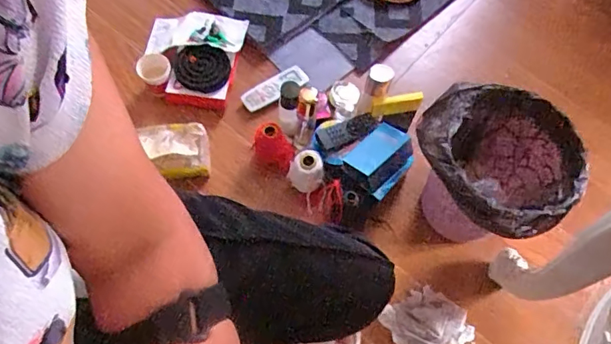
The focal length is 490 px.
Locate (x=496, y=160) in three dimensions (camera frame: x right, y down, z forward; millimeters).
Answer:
(377, -23, 975)

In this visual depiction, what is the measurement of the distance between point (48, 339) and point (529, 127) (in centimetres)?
88.1

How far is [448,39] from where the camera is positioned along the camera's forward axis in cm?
126.7

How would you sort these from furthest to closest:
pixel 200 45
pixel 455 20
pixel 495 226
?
pixel 455 20 → pixel 200 45 → pixel 495 226

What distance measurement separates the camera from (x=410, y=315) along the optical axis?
94.4 cm

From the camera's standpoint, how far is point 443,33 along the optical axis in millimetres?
1253

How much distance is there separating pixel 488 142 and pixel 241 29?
2.062ft

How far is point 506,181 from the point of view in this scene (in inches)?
38.78

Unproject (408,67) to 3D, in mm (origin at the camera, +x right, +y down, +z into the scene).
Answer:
(255, -258, 1228)

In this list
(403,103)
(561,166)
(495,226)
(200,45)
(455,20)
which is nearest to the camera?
(495,226)

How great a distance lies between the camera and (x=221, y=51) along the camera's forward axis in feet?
3.748

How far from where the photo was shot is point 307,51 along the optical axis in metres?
1.246

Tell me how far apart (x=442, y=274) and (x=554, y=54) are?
2.193ft

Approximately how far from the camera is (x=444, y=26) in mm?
1260

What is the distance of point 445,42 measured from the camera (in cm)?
126.7

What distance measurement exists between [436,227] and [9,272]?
957 mm

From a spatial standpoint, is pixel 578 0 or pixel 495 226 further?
pixel 578 0

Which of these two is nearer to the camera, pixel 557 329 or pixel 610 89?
pixel 557 329

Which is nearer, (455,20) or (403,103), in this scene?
(403,103)

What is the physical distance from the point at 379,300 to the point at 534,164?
1.770 feet

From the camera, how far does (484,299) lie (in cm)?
101.7

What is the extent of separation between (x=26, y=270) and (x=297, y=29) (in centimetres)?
114.2

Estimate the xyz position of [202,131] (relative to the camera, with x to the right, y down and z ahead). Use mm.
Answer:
(-219, -86, 1054)
